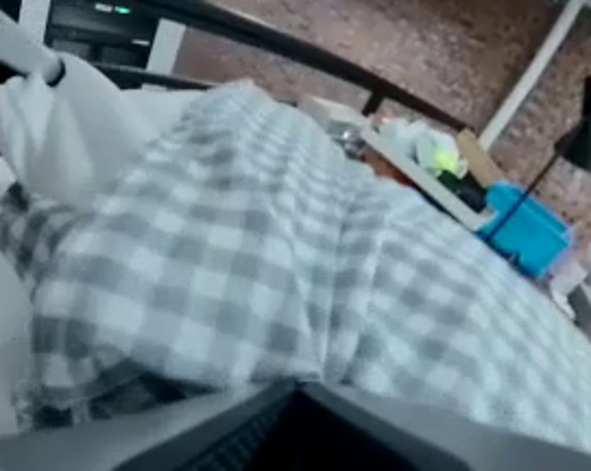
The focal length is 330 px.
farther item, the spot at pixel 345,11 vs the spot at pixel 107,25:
spot at pixel 107,25
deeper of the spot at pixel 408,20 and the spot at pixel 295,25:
spot at pixel 295,25
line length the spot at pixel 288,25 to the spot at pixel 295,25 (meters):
0.12
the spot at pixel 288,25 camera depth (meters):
3.87
